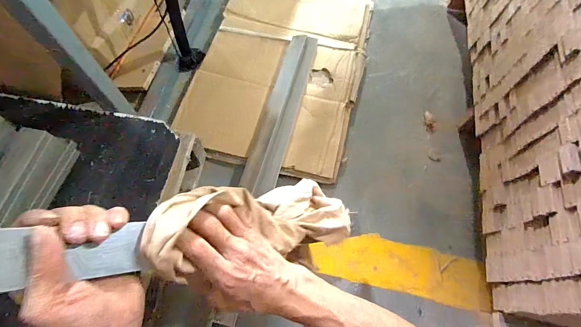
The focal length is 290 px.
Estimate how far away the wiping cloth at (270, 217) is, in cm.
37.0
